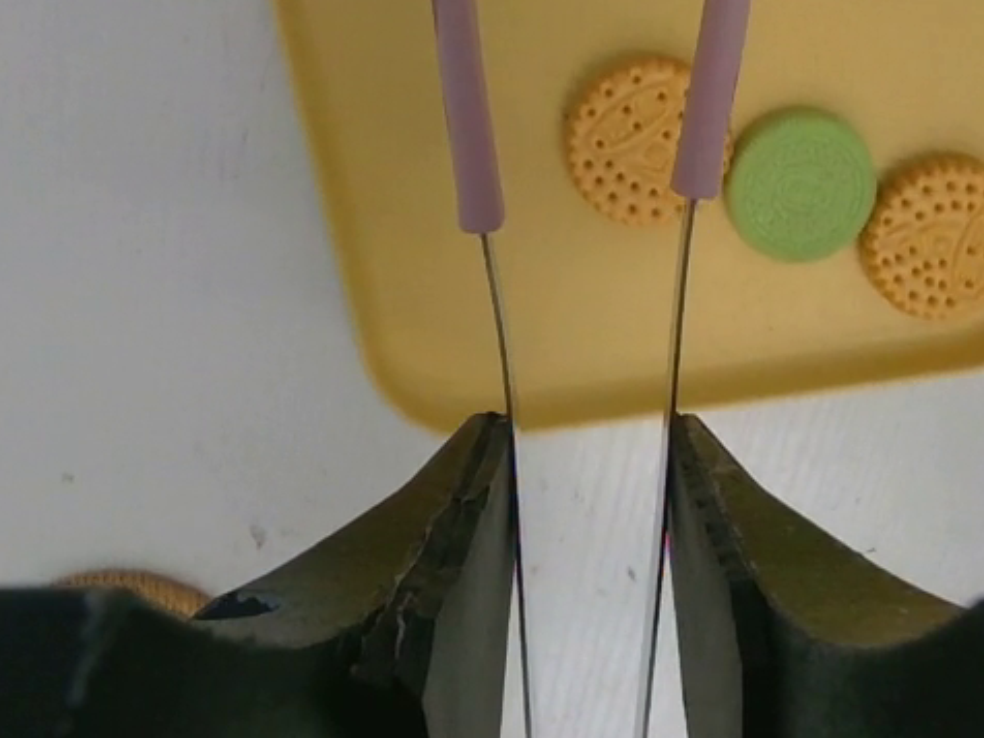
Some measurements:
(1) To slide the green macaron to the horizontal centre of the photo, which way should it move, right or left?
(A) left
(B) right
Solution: A
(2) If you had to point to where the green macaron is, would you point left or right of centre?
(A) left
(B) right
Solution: B
